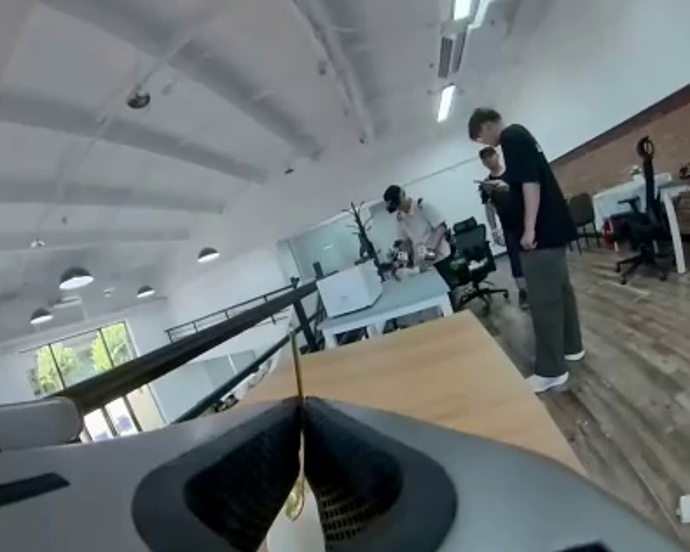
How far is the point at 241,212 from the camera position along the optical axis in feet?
20.359

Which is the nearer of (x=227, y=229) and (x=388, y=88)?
(x=388, y=88)

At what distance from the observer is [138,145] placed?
273.1cm

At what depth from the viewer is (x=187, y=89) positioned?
245.7 cm

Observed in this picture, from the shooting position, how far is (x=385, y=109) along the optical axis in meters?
4.429

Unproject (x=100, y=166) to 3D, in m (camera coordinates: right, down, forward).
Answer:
(-3.564, -1.650, 2.746)

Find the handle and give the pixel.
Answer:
[299,379]

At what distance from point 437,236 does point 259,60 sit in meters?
2.816

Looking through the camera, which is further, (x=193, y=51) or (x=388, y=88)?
(x=388, y=88)

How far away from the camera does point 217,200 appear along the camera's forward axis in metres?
5.936

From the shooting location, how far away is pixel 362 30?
240.3 cm

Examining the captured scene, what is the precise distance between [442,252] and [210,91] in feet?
10.045

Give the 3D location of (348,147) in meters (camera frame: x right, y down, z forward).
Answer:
(0.128, -2.875, 5.587)

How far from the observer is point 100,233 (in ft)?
13.369

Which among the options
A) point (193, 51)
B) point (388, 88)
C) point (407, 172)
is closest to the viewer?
point (193, 51)

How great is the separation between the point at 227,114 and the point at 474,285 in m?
4.074

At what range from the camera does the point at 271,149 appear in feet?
15.790

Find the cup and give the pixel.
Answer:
[303,544]

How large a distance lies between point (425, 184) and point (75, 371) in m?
9.645
